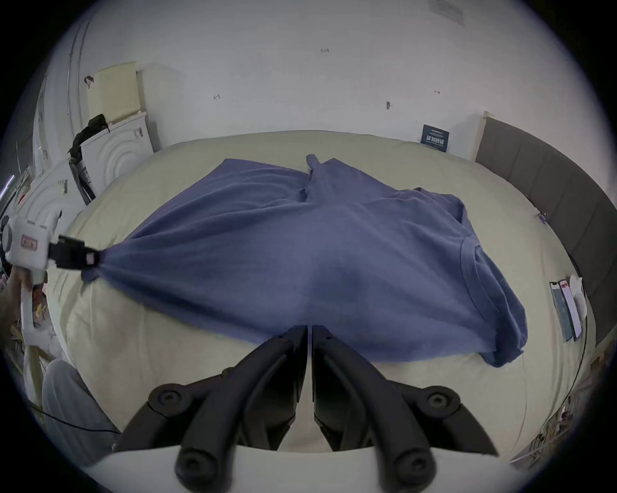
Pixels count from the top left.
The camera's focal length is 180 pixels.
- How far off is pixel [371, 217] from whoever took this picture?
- 0.247 m.
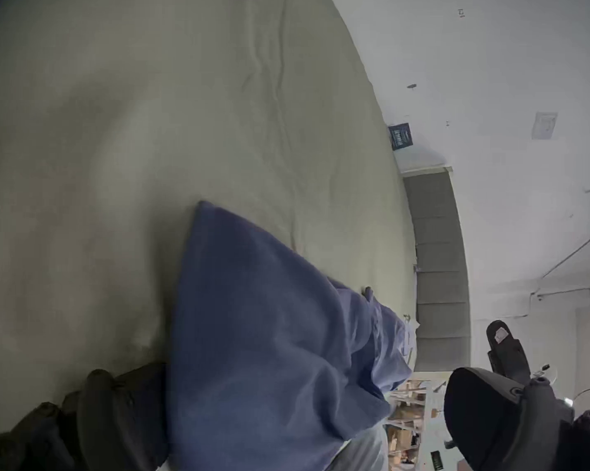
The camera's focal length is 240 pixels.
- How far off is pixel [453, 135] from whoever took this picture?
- 1.031 m.
